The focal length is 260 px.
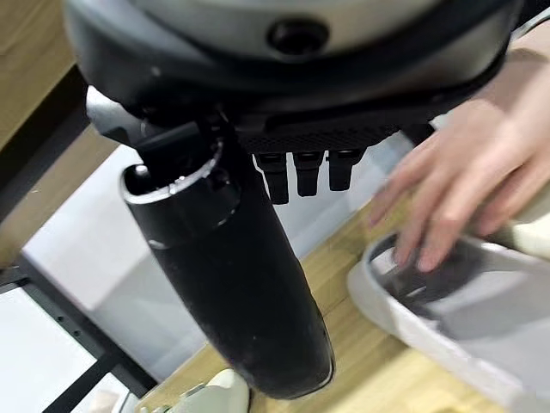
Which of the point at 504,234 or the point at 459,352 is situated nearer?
the point at 459,352

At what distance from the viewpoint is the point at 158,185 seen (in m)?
0.063

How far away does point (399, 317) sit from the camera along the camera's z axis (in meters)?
0.183

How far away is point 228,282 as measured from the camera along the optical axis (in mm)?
63

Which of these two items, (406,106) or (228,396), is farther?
(228,396)

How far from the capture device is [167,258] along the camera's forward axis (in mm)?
61

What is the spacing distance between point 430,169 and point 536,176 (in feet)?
0.209

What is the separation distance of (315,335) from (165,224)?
0.191ft

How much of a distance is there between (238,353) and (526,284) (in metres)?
0.200

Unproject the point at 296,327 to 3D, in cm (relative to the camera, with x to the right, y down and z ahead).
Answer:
(0.6, 3.3, 7.5)

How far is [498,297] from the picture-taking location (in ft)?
0.574

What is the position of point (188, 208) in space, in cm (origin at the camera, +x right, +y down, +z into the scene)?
(-1.8, -0.1, 5.5)

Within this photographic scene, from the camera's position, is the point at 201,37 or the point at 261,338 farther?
the point at 261,338

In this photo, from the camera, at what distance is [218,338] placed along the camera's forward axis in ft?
0.233

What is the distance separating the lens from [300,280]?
0.077 m

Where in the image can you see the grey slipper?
(468, 305)

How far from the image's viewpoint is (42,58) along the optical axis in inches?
6.93

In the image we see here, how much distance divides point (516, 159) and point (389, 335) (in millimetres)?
170
